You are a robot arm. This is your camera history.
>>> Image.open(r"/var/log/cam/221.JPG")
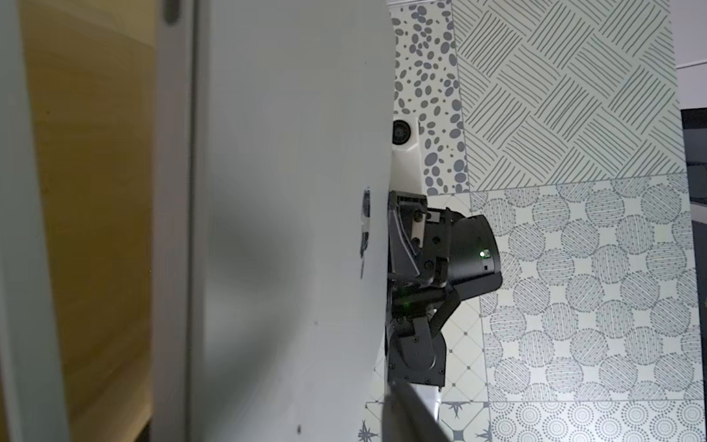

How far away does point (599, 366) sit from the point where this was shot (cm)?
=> It's about 83.6 cm away.
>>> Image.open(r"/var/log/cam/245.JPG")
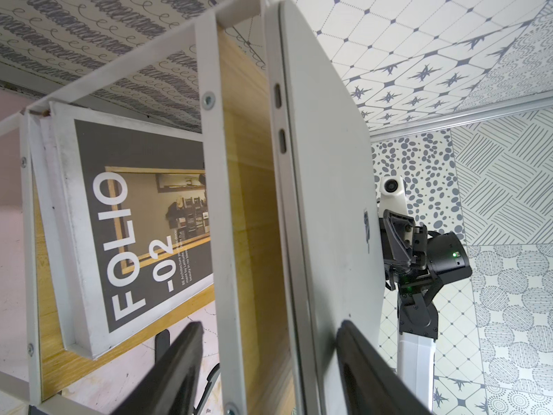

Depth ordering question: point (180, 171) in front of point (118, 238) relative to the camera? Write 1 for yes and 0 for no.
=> 0
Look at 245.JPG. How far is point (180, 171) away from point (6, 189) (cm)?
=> About 21.6 cm.
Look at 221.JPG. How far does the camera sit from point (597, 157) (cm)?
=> Somewhere near 77.7 cm.
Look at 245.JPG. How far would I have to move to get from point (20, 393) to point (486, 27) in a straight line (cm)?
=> They're about 59.8 cm apart.
